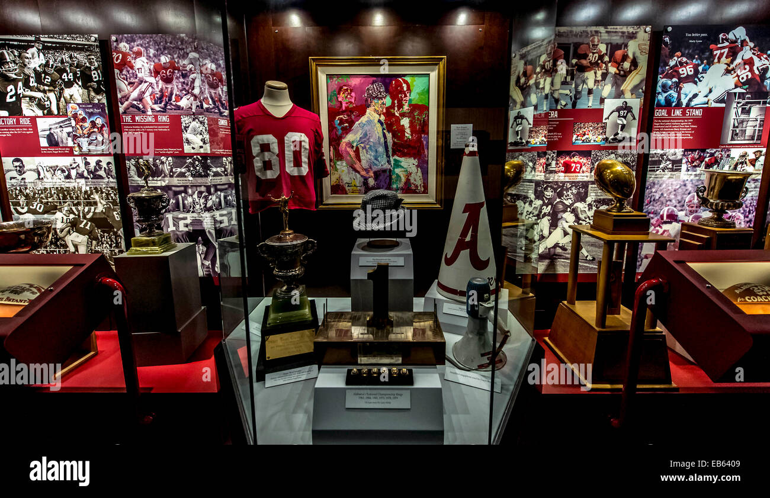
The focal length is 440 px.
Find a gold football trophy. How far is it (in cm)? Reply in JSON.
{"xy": [607, 312], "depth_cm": 251.1}
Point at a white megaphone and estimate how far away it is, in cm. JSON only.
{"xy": [467, 233], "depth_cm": 243.4}
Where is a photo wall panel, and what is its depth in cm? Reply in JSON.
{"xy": [574, 131], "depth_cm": 289.9}
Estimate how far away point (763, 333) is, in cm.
148.5
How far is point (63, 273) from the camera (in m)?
1.779
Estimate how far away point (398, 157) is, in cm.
222.5
